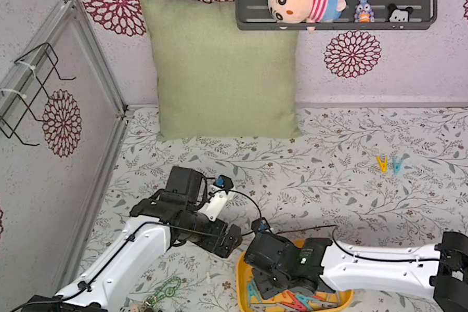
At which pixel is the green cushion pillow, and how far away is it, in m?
(226, 69), 1.000 m
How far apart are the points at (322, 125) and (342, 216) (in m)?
0.319
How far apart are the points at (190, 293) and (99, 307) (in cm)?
45.3
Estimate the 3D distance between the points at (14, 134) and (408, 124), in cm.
101.1
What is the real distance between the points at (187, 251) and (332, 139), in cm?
51.7
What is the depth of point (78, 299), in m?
0.444
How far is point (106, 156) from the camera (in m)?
1.179
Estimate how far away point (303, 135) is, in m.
1.173
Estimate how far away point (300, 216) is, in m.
0.993
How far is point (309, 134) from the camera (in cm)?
117.3
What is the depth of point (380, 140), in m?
1.163
